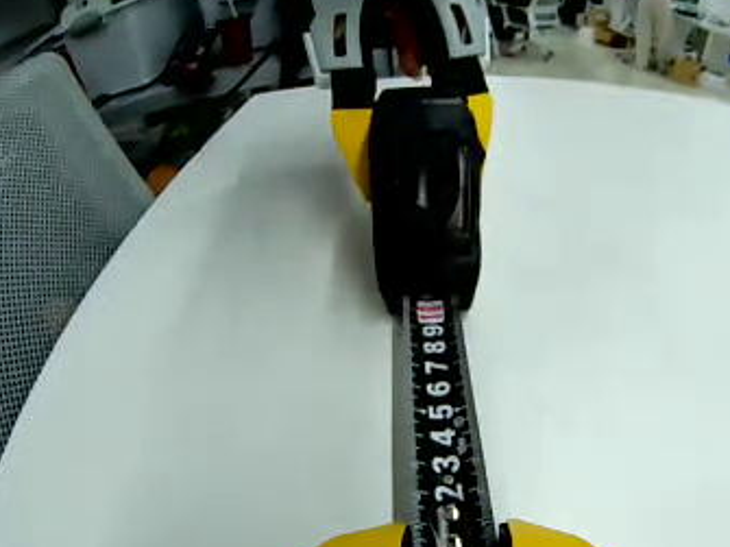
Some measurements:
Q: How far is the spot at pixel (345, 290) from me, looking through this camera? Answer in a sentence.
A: The camera is separated from the spot at pixel (345, 290) by 21.3 centimeters.
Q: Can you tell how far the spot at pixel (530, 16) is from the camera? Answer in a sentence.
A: From where the picture was taken, the spot at pixel (530, 16) is about 283.0 centimeters away.
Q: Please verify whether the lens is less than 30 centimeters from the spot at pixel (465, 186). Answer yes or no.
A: yes
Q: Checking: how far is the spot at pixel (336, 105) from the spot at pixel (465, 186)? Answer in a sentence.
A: The distance of the spot at pixel (336, 105) from the spot at pixel (465, 186) is about 8.9 centimeters.
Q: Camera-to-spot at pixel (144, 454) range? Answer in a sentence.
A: The distance between the lens and the spot at pixel (144, 454) is 15.0 centimeters.
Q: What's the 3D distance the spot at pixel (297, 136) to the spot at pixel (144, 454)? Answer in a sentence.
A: Taking depth into account, the spot at pixel (297, 136) and the spot at pixel (144, 454) are 30.1 centimeters apart.
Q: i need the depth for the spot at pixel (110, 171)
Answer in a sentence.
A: From the lens, the spot at pixel (110, 171) is about 31.7 centimeters away.
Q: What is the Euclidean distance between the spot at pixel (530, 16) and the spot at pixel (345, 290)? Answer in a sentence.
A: The real-world distance between the spot at pixel (530, 16) and the spot at pixel (345, 290) is approximately 342.5 centimeters.
